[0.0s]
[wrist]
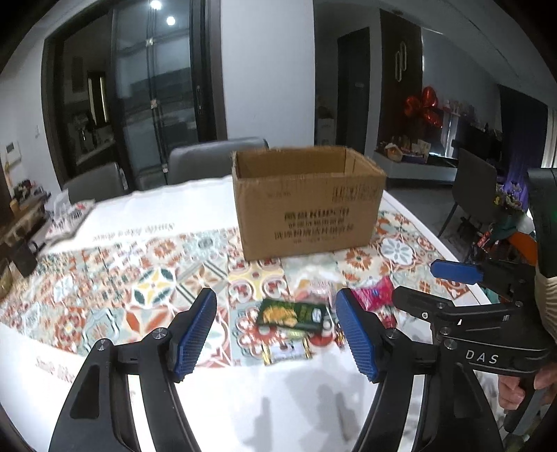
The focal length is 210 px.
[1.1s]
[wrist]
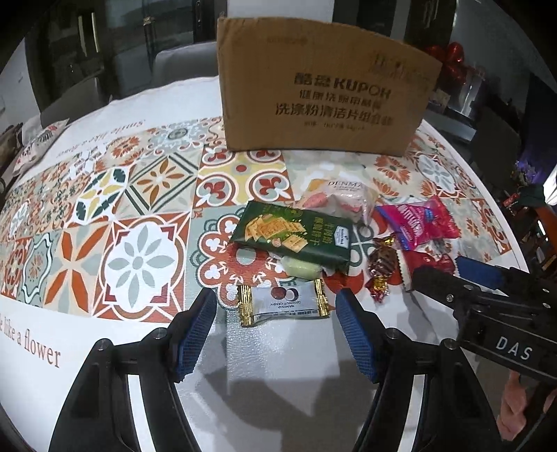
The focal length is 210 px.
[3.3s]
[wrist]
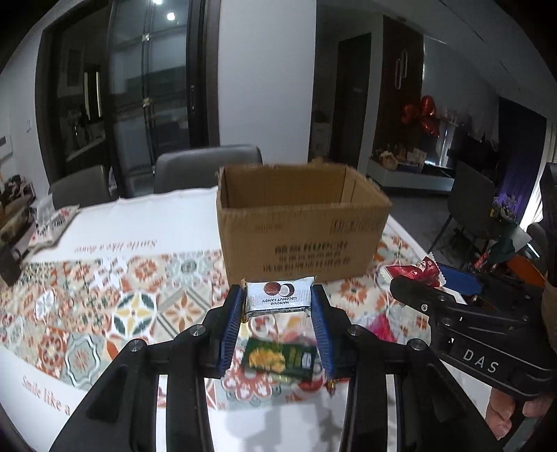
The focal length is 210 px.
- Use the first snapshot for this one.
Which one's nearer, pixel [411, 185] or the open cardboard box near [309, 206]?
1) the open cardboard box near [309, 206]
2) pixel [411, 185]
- 1
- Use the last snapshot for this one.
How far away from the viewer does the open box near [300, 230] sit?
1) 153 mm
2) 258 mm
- 2
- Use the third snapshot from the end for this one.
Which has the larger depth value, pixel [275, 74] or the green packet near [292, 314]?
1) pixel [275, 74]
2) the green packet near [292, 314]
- 1
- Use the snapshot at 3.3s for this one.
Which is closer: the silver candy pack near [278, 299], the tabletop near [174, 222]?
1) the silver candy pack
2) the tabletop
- 1
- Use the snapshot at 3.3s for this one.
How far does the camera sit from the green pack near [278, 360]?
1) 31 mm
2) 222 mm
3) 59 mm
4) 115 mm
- 2
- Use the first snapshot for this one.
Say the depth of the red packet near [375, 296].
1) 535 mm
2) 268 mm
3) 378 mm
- 2
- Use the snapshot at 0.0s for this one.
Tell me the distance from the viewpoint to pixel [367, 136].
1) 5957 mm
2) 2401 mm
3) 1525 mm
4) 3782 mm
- 2
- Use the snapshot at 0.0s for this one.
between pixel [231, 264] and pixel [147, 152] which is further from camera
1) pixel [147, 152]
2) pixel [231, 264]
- 1
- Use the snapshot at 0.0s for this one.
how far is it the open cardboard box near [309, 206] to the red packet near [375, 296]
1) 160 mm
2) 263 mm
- 1
